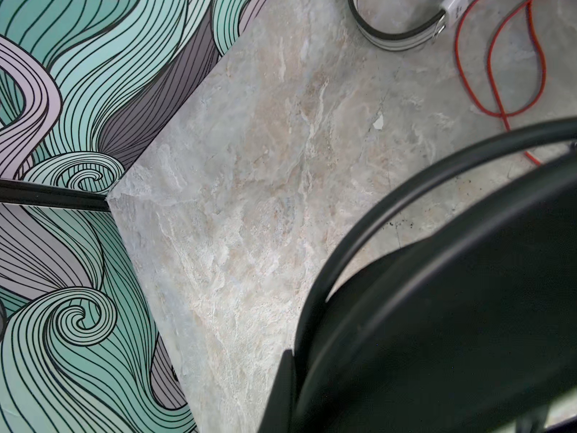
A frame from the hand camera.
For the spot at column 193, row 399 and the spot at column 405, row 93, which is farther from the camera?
spot at column 193, row 399
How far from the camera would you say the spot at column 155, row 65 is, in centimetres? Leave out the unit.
46.9
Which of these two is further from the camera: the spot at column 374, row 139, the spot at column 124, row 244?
spot at column 124, row 244
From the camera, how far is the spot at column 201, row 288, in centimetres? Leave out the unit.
47.3
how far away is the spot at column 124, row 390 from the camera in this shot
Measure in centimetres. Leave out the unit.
45.5
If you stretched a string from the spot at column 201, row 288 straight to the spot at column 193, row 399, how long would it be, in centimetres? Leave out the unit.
19.5
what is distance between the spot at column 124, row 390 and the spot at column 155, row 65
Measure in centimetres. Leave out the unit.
56.5
